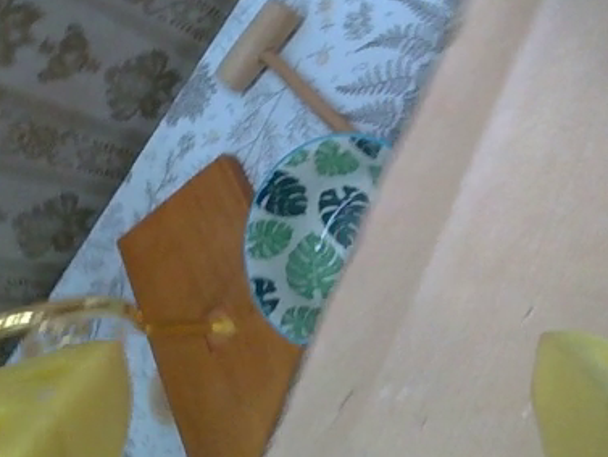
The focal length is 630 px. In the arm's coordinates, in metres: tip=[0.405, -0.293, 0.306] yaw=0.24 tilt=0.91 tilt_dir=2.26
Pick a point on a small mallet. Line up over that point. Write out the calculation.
Small mallet: at (271, 54)
Spot straight below the gripper: (594, 360)
Gap right in the picture ≈ -0.185 m
Gap up in the picture ≈ 0.213 m
Picture right, in the arm's axes = (cos(yaw), sin(yaw)) = (cos(0.24), sin(0.24)) = (0.971, 0.238)
Picture up, in the arm's axes = (-sin(yaw), cos(yaw)) = (-0.238, 0.971)
Move = gap right × picture right + gap up × picture up = -0.185 × (0.971, 0.238) + 0.213 × (-0.238, 0.971) = (-0.230, 0.163) m
Goal = tip + move = (0.405, -0.293) + (-0.230, 0.163) = (0.175, -0.130) m
Distance to move = √((-0.230)² + 0.163²) = 0.282 m
Lined up before moving (within 0.02 m)? 0.282 ≥ 0.02, so no
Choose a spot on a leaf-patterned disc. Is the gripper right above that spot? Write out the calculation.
Leaf-patterned disc: at (313, 234)
Spot straight below the gripper: (594, 360)
Gap right in the picture ≈ -0.156 m
Gap up in the picture ≈ 0.079 m
Picture right, in the arm's axes = (cos(yaw), sin(yaw)) = (cos(0.24), sin(0.24)) = (0.971, 0.238)
Picture up, in the arm's axes = (-sin(yaw), cos(yaw)) = (-0.238, 0.971)
Move = gap right × picture right + gap up × picture up = -0.156 × (0.971, 0.238) + 0.079 × (-0.238, 0.971) = (-0.170, 0.040) m
Goal = tip + move = (0.405, -0.293) + (-0.170, 0.040) = (0.235, -0.253) m
Distance to move = √((-0.170)² + 0.040²) = 0.175 m
Lined up (within 0.02 m)? 0.175 ≥ 0.02, so no
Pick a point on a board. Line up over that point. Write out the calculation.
Board: at (202, 364)
Spot straight below the gripper: (594, 360)
Gap right in the picture ≈ -0.245 m
Gap up in the picture ≈ 0.001 m
Picture right, in the arm's axes = (cos(yaw), sin(yaw)) = (cos(0.24), sin(0.24)) = (0.971, 0.238)
Picture up, in the arm's axes = (-sin(yaw), cos(yaw)) = (-0.238, 0.971)
Move = gap right × picture right + gap up × picture up = -0.245 × (0.971, 0.238) + 0.001 × (-0.238, 0.971) = (-0.238, -0.057) m
Goal = tip + move = (0.405, -0.293) + (-0.238, -0.057) = (0.167, -0.350) m
Distance to move = √((-0.238)² + (-0.057)²) = 0.245 m
Lined up before moving (within 0.02 m)? 0.245 ≥ 0.02, so no
